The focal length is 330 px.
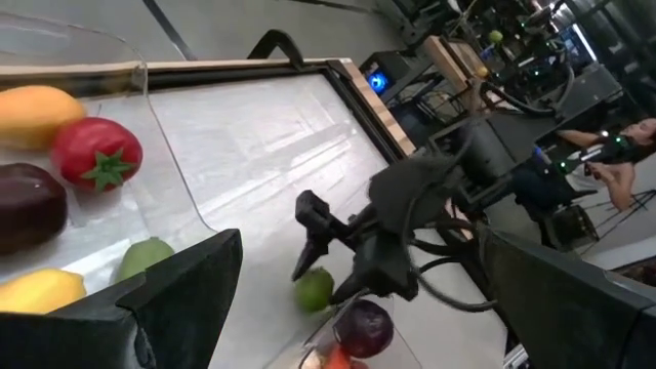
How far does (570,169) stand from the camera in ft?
7.161

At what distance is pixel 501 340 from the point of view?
0.712 meters

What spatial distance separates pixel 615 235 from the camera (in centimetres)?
463.6

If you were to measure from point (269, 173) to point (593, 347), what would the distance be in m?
0.469

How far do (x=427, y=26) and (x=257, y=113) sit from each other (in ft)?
16.023

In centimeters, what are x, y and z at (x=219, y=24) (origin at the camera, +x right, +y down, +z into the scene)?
(-75.0, -110.5, 222.3)

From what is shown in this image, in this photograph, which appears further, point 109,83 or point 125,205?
point 109,83

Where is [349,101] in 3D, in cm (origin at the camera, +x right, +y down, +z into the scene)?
(4.2, -20.3, 78.4)

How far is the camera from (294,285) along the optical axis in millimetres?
437

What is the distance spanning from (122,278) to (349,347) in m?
0.232

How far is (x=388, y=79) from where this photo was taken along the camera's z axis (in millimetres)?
2407

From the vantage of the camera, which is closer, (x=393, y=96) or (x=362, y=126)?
(x=362, y=126)

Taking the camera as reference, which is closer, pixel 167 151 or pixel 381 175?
pixel 381 175

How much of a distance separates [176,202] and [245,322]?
159 mm

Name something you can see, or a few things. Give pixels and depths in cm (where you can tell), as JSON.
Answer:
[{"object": "tomato", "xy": [97, 154], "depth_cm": 28.0}, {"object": "plum", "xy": [30, 209], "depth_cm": 23.7}, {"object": "lime", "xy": [145, 259]}]

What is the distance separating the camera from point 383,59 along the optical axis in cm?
242.5

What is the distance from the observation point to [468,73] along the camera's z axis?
6.992 feet

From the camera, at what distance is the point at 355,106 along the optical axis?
2.595 feet
